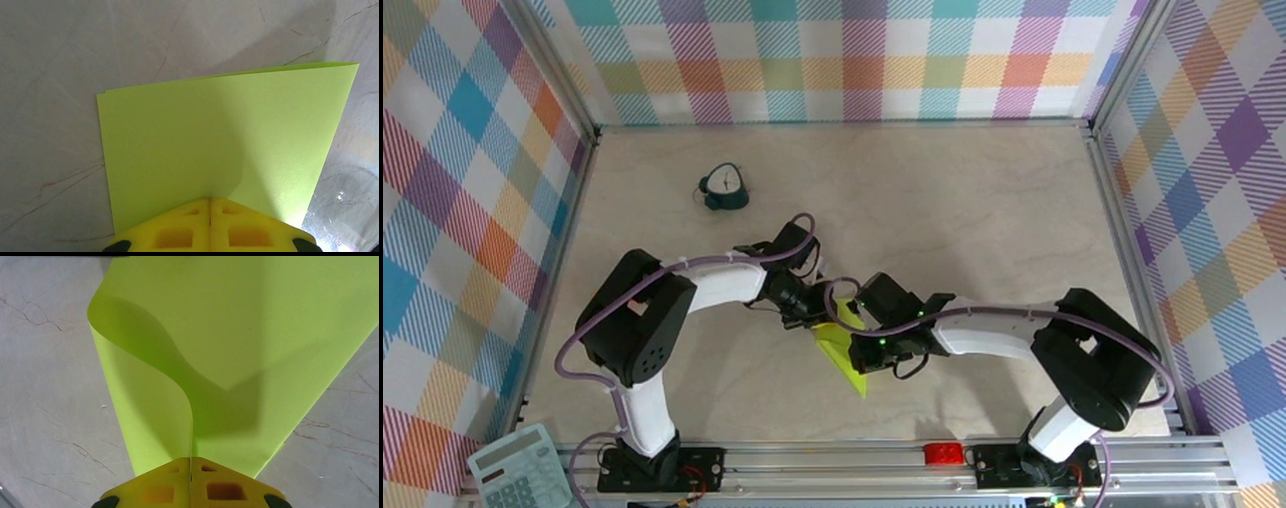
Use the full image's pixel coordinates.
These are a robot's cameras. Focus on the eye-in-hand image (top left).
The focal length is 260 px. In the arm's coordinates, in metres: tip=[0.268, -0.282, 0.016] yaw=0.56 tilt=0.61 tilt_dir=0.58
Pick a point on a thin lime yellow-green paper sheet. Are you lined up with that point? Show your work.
Thin lime yellow-green paper sheet: pixel (224, 133)
Going straight down, the gripper lands at: (207, 210)
Gap right in the image ≈ 0.004 m
Gap up in the image ≈ 0.031 m
Image right, in the arm's axes = (cos(yaw), sin(yaw)) = (cos(0.56), sin(0.56)) = (0.847, 0.531)
Image up, in the arm's axes = (-sin(yaw), cos(yaw)) = (-0.531, 0.847)
Move = gap right × image right + gap up × image up = 0.004 × (0.847, 0.531) + 0.031 × (-0.531, 0.847) = (-0.013, 0.028) m
Target = tip + move = (0.268, -0.282) + (-0.013, 0.028) = (0.255, -0.254) m
Distance to move = √((-0.013)² + 0.028²) = 0.031 m
Lined up (within 0.02 m)? 0.031 ≥ 0.02, so no
